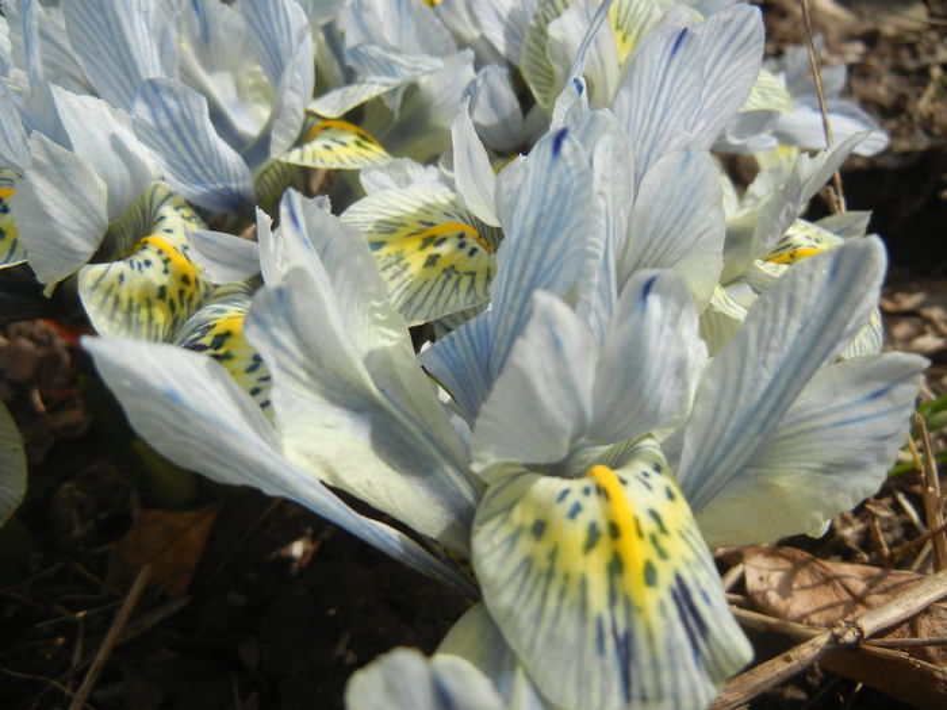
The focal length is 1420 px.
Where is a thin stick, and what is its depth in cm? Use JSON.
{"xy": [932, 497], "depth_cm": 21.5}
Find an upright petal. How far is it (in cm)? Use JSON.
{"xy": [775, 363], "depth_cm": 14.9}
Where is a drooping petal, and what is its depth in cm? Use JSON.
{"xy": [229, 434], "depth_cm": 14.3}
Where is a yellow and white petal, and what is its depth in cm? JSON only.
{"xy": [606, 588], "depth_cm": 14.2}
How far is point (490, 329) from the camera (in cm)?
16.1
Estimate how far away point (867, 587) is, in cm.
21.6
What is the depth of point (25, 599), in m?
0.227
